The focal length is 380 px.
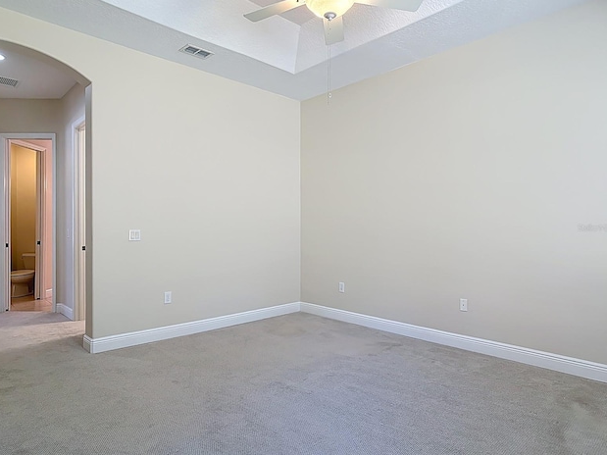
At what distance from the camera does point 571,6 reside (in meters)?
2.93

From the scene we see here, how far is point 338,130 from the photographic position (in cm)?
467

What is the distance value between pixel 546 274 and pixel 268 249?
298 centimetres

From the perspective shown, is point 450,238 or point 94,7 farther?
point 450,238

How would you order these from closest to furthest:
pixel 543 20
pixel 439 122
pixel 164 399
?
pixel 164 399
pixel 543 20
pixel 439 122

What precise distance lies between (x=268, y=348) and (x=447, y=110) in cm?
288

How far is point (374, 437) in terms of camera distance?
2063mm

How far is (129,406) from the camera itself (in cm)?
240

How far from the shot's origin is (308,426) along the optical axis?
7.15ft

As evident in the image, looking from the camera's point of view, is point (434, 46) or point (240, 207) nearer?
point (434, 46)

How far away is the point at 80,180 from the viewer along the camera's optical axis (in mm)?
4615

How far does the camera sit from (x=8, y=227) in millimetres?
5149

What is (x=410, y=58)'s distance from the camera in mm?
3777

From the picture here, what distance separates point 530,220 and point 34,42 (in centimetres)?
431

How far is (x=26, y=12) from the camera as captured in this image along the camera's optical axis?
2.92 m

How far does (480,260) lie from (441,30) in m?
2.04

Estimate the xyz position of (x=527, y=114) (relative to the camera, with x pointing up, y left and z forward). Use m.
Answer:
(0.95, -1.88, 3.18)

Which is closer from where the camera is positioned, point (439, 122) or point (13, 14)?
point (13, 14)

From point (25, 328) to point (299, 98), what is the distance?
4292 millimetres

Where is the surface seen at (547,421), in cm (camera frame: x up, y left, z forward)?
(-115, -145, 225)

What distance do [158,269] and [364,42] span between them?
2954 millimetres

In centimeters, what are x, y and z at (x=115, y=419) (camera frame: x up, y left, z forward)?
(-114, 112, 223)

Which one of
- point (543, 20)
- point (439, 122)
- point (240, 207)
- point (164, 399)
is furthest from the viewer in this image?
point (240, 207)
